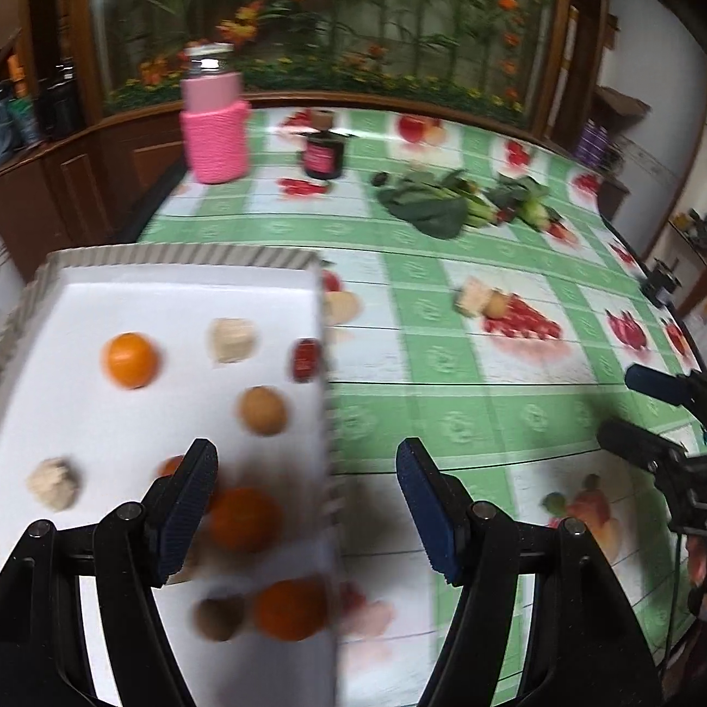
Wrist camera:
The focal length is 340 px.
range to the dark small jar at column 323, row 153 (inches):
14.1
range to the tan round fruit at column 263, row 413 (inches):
6.7
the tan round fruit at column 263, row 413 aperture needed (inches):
1.0
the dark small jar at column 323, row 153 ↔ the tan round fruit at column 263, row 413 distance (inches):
13.4
